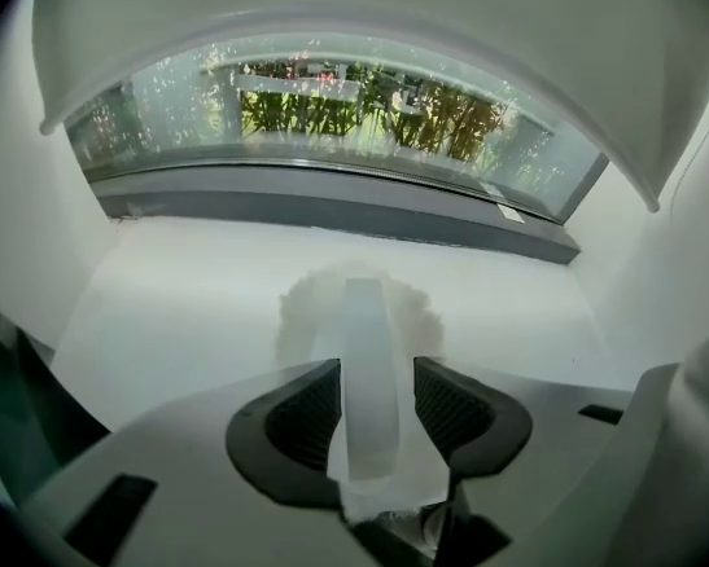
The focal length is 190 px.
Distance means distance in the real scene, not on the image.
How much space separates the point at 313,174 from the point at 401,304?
21.3cm

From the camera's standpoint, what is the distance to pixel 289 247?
23.0cm

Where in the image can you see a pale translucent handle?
(371, 361)

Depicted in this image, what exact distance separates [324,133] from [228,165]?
16.9 centimetres

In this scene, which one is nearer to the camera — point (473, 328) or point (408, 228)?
point (473, 328)

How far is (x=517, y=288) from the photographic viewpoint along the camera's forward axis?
0.762ft

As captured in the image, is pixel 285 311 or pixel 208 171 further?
pixel 208 171

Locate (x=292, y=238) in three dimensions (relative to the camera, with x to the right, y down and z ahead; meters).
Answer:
(-0.079, -0.055, 0.239)

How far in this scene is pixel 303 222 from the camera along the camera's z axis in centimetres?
24.7

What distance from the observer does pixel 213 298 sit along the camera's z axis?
0.185 meters

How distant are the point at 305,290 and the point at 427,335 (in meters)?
0.130

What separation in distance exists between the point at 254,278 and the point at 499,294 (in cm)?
30.1

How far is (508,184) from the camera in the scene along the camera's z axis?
1.056 ft

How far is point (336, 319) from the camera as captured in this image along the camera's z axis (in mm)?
185

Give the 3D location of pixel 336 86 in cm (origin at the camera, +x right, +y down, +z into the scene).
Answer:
(-3.8, -31.9, 23.0)

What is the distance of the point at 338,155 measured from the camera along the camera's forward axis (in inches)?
11.47

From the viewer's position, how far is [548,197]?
0.318 metres

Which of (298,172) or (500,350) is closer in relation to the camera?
(500,350)
